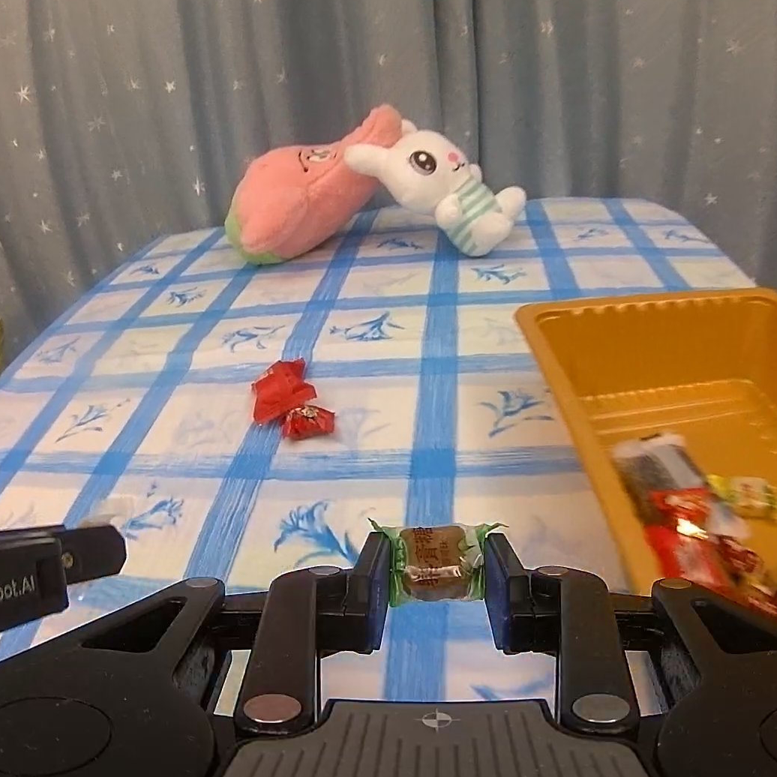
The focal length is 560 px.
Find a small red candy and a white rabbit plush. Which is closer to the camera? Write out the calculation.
Small red candy: at (310, 419), depth ~ 36.0 cm
White rabbit plush: at (422, 169), depth ~ 52.3 cm
Comparison: 36.0 < 52.3
Closer: small red candy
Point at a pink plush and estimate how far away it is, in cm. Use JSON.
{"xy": [297, 193], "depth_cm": 55.4}
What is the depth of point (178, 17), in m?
0.614
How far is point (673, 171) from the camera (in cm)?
77.5
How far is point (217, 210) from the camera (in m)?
0.815
